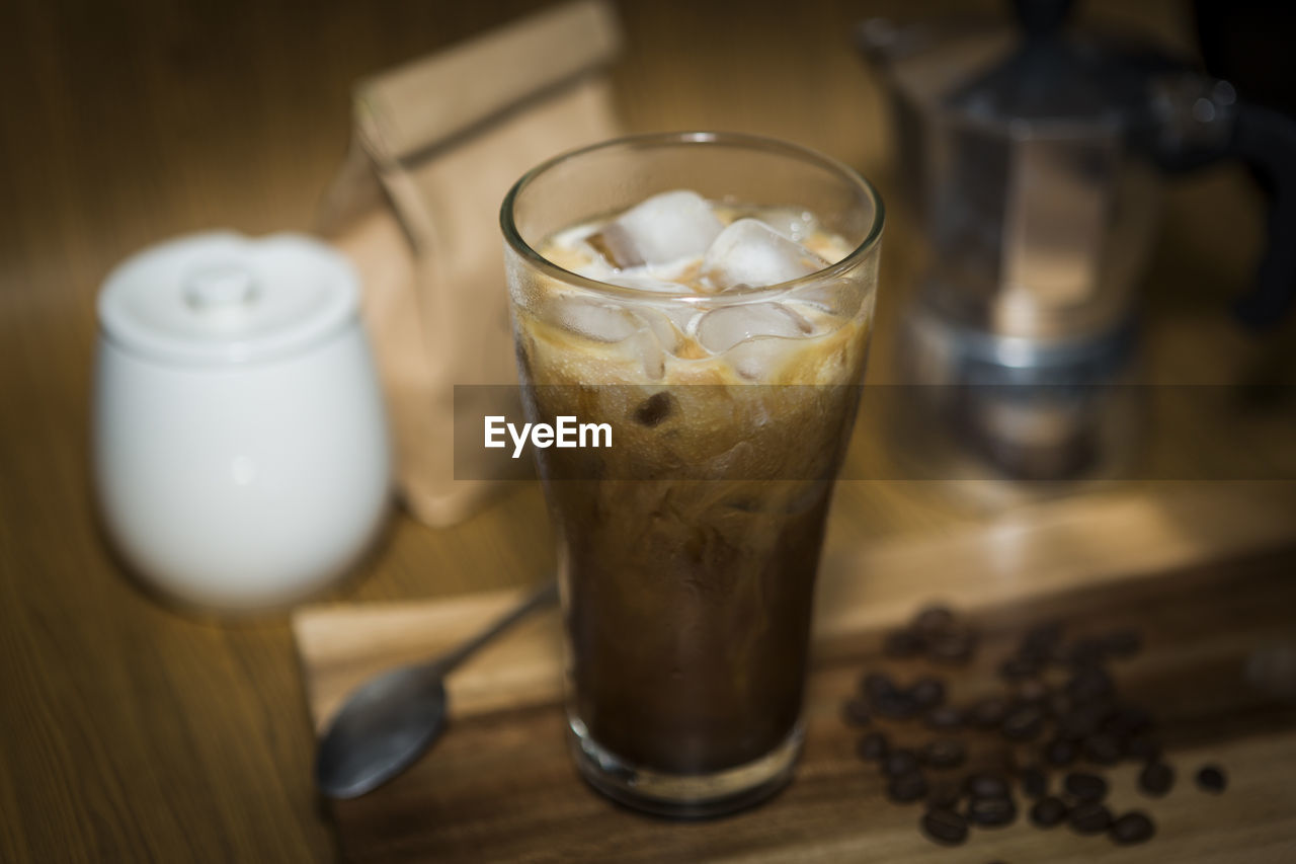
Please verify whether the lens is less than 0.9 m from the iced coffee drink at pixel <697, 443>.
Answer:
Yep.
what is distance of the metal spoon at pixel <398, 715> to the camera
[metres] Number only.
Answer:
0.523
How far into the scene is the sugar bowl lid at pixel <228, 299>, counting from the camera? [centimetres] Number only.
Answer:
55.0
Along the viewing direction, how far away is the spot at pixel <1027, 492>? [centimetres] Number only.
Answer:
65.0
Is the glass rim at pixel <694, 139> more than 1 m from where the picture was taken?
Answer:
Nope.
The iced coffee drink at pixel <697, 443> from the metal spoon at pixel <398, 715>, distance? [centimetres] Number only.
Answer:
12.2
